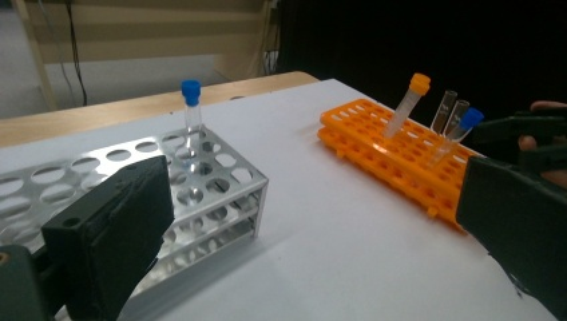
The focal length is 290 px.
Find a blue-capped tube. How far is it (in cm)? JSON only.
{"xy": [190, 84], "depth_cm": 24.6}
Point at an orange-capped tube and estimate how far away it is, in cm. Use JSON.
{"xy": [420, 82], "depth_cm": 34.6}
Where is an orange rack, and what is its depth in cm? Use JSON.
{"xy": [395, 158], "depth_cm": 35.8}
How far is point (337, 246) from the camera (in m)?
0.293
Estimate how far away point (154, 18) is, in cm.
140.3
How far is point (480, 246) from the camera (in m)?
0.328
